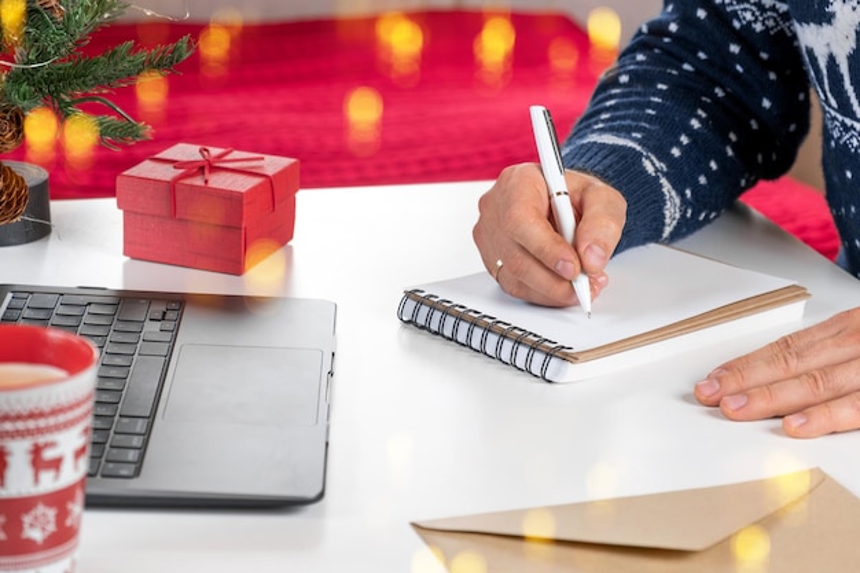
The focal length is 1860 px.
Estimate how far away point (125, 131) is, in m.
1.120
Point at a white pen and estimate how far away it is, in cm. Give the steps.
Position in the image: (557, 188)
Endpoints: (537, 106), (590, 318)
Span in the image = √((590 − 537)² + (318 − 106)²) = 219 px
True span ≈ 12.9 cm
Depth = focal length × true span ÷ span in the image = 1860 × 12.9 ÷ 219 = 109.6 cm
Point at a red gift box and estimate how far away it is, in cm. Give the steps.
Position in the image: (206, 206)
Endpoints: (122, 215), (294, 198)
Span in the image = √((294 − 122)² + (215 − 198)²) = 173 px
True span ≈ 10.7 cm
Depth = focal length × true span ÷ span in the image = 1860 × 10.7 ÷ 173 = 115.0 cm
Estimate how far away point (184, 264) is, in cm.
116.0
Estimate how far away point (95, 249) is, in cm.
118.4
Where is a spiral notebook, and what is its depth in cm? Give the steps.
Position in the image: (620, 315)
Endpoints: (401, 319), (805, 298)
Span in the image = √((805 − 401)² + (319 − 298)²) = 405 px
True span ≈ 23.3 cm
Depth = focal length × true span ÷ span in the image = 1860 × 23.3 ÷ 405 = 107.0 cm
